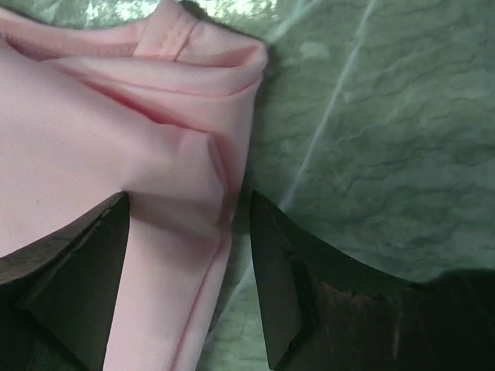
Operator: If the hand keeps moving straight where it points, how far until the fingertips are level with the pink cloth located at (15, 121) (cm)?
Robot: 2.5 cm.
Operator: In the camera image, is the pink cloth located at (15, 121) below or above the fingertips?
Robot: Above.
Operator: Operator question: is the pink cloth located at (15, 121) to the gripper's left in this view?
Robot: Yes.
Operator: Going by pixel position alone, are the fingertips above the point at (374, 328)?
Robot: Yes.
